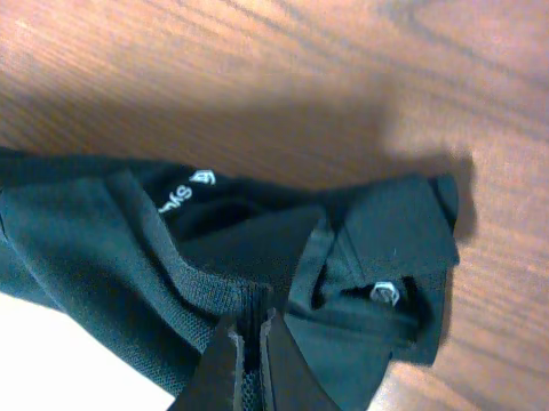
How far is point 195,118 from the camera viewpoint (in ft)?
1.03

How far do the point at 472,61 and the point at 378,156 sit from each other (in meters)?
0.09

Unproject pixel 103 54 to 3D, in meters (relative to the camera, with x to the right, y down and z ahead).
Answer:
(-0.161, -0.142, 0.335)

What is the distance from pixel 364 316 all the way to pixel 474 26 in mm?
204

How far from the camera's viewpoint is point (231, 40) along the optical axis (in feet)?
0.98

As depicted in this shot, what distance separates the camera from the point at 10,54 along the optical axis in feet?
1.21

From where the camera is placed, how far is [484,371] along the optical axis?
10.42 inches

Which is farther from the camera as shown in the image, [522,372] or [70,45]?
[70,45]

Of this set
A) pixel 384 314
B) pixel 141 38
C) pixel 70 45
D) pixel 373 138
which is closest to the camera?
pixel 384 314

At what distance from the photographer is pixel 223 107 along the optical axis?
30.5 centimetres

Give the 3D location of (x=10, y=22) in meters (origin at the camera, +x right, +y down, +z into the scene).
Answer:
(-0.276, -0.192, 0.365)

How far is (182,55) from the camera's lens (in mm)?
313

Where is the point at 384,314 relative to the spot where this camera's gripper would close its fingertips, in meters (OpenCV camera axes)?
(0.078, 0.036, 0.150)

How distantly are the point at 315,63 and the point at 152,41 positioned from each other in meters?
0.15

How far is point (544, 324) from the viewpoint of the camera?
253 millimetres

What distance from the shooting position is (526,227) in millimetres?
252

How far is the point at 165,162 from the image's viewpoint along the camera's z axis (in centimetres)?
31.8

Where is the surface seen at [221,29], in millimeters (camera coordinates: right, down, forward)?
(-44, -145, 301)

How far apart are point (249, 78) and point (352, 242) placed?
0.515 ft

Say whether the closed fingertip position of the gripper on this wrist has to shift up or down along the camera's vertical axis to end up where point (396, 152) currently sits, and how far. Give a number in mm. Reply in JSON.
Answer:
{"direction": "up", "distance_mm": 72}

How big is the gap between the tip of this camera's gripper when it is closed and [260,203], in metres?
0.20

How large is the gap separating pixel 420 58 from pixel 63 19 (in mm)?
328

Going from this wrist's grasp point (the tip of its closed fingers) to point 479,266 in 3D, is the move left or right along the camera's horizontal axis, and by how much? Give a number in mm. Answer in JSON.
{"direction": "right", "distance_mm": 146}

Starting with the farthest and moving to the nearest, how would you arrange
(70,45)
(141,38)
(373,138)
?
(70,45), (141,38), (373,138)

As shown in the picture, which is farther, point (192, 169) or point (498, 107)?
point (192, 169)

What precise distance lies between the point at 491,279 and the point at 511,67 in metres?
0.14

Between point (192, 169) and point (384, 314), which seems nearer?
point (384, 314)
